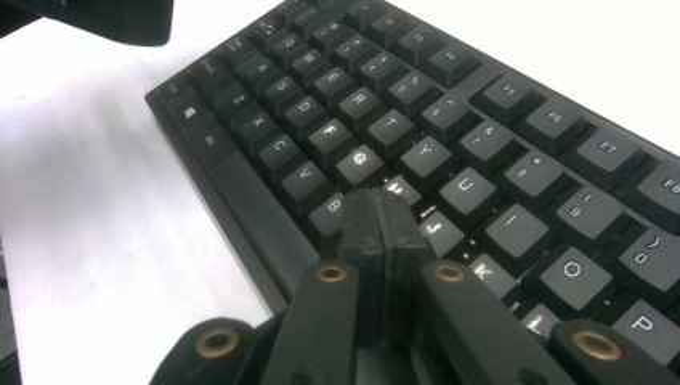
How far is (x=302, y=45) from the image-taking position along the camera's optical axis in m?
0.169

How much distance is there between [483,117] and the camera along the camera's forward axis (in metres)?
0.127

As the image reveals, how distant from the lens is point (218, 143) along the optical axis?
0.151 m

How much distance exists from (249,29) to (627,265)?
191 mm

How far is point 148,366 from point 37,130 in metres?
0.176

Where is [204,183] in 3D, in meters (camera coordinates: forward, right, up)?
(0.146, -0.056, 0.004)

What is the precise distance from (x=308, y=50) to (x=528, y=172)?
114 mm

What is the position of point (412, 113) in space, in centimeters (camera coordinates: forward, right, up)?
(13.6, 2.9, 3.2)

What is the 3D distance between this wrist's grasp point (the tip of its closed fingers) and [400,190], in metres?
0.016

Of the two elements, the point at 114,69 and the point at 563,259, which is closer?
the point at 563,259

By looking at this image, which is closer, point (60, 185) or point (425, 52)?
point (425, 52)

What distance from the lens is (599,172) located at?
107 mm

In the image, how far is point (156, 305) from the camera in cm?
13.9

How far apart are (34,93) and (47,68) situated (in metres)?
0.026

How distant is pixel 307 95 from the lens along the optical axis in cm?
15.3

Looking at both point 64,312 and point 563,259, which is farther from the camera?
point 64,312

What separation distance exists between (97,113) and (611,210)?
0.256 m

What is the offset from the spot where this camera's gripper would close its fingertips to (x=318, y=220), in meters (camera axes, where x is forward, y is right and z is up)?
(0.008, -0.016, -0.001)

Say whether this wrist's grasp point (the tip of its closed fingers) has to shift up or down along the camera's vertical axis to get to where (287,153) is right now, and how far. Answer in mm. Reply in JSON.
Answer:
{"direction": "up", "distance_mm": 24}

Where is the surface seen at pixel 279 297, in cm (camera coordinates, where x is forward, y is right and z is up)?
(11.0, -1.9, -3.3)

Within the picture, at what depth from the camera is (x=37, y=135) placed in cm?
21.0

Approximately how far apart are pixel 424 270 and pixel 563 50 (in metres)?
0.154

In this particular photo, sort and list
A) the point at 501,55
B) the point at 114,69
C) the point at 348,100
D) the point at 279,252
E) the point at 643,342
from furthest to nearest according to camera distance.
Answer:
the point at 114,69
the point at 501,55
the point at 348,100
the point at 279,252
the point at 643,342

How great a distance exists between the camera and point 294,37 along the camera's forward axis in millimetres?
174

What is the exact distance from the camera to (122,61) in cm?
23.2

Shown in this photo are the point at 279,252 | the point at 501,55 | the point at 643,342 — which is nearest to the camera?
the point at 643,342

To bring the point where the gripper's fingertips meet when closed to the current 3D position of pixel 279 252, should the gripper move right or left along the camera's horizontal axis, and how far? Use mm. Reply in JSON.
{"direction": "left", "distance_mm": 29}
